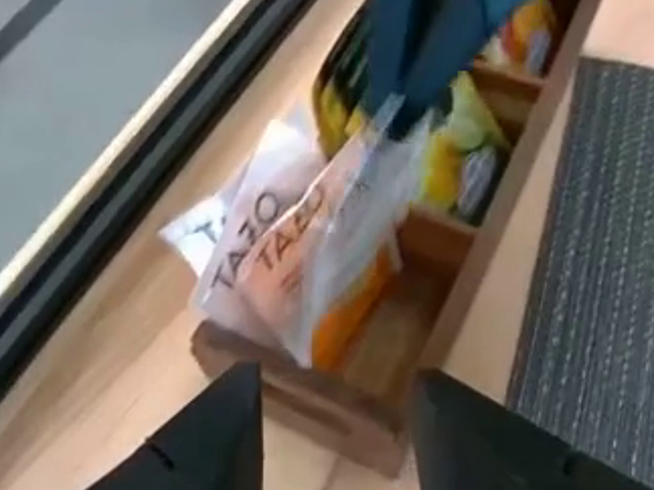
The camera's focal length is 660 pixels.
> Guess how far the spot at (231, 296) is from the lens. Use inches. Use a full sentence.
Seen from the camera, the spot at (231, 296) lies at a depth of 7.8 in.
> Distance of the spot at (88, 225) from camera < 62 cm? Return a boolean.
true
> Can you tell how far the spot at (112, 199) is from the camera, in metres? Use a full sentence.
The distance between the lens and the spot at (112, 199) is 0.291 m.
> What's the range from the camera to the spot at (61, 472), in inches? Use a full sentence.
The camera sees the spot at (61, 472) at a depth of 9.7 in.
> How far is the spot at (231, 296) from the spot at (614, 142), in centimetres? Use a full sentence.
Measured in 3D, the distance from the spot at (231, 296) to the spot at (614, 142) is 21.0 cm.
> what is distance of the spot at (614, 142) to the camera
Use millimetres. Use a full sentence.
The z-distance from the camera to the spot at (614, 142) is 316 mm.
